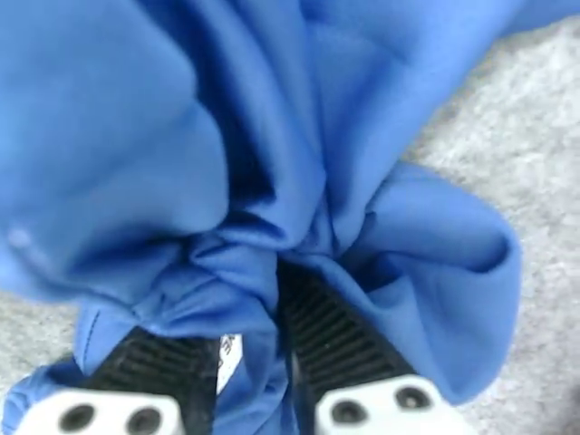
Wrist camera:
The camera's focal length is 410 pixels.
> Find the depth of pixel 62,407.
2.8 inches
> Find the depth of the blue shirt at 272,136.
3.6 inches
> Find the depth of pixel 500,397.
5.2 inches
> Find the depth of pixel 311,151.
3.9 inches
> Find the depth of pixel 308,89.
3.8 inches
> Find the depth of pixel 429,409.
2.9 inches
